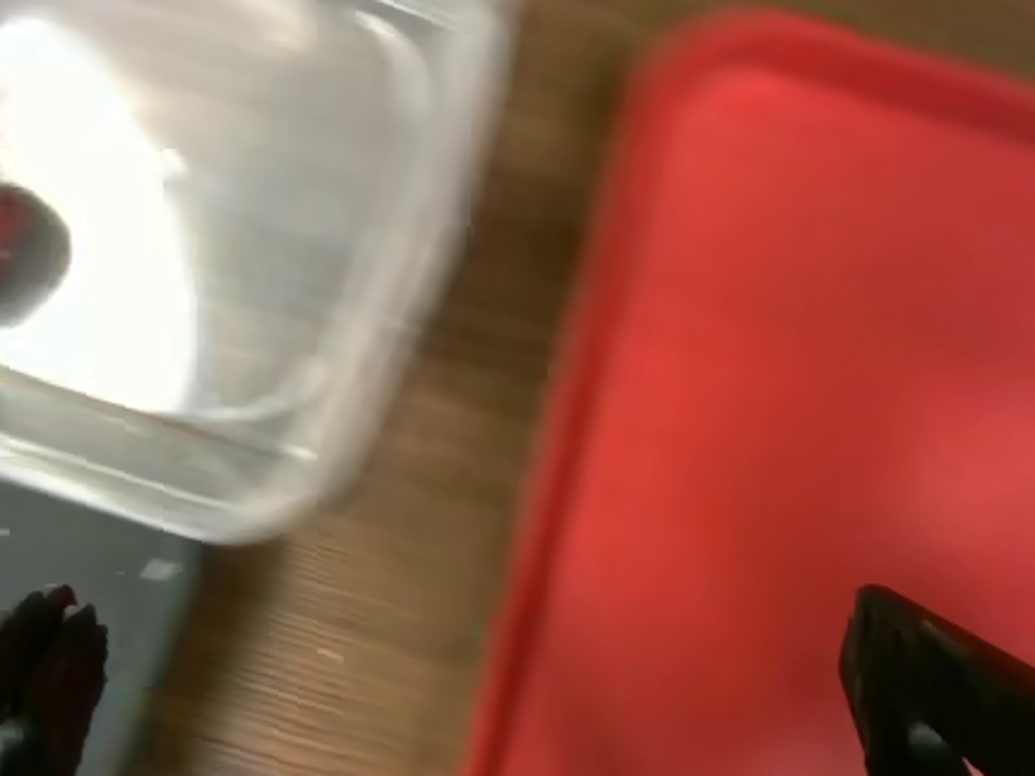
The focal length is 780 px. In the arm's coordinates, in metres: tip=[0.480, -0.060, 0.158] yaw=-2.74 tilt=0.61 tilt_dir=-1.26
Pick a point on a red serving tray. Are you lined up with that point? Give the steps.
Red serving tray: at (894, 395)
Spot straight below the gripper: (435, 527)
Error right in the picture ≈ 0.160 m
Error up in the picture ≈ 0.046 m
Picture right, in the arm's axes = (cos(yaw), sin(yaw)) = (cos(-2.74), sin(-2.74)) = (-0.920, -0.391)
Picture up, in the arm's axes = (-sin(yaw), cos(yaw)) = (0.391, -0.920)
Move = error right × picture right + error up × picture up = 0.160 × (-0.920, -0.391) + 0.046 × (0.391, -0.920) = (-0.129, -0.105) m
Target = tip + move = (0.480, -0.060) + (-0.129, -0.105) = (0.351, -0.165) m
Distance to move = √((-0.129)² + (-0.105)²) = 0.166 m
Lined up (within 0.02 m)? 0.166 ≥ 0.02, so no
